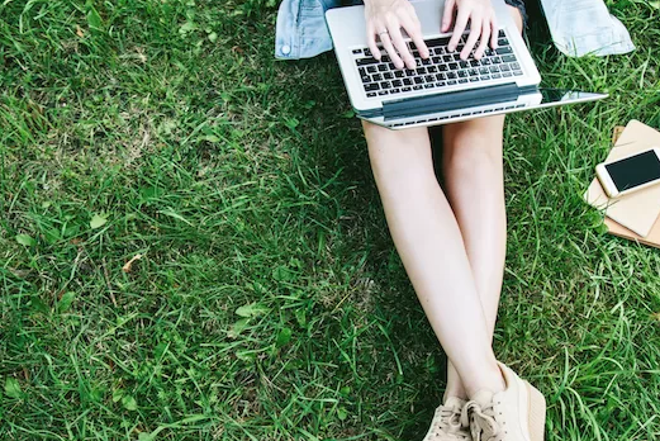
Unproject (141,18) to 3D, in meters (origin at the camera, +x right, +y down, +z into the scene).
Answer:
(-0.79, -0.84, 2.69)

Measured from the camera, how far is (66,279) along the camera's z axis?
2.37m

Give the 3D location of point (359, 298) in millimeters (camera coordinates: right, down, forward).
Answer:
(109, 292, 2385)

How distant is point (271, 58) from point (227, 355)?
122 centimetres

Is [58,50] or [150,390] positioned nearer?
[150,390]

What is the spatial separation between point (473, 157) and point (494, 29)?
1.40 feet

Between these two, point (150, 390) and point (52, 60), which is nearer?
point (150, 390)

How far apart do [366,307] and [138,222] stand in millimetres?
927

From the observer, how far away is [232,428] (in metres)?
2.21

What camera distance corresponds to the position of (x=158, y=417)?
2.22 meters

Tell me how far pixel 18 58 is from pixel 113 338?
1253 millimetres

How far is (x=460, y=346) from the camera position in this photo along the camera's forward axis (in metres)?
2.01

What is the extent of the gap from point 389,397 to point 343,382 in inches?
6.7

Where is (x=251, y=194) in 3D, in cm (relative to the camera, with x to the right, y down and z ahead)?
(-30, -10, 247)

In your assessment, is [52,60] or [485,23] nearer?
[485,23]

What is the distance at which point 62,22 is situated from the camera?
268 cm

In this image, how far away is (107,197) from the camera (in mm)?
2466

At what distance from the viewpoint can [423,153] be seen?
2.16 metres

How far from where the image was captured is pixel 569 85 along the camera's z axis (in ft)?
8.68

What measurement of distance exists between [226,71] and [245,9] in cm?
29

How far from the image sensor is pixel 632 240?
246 cm
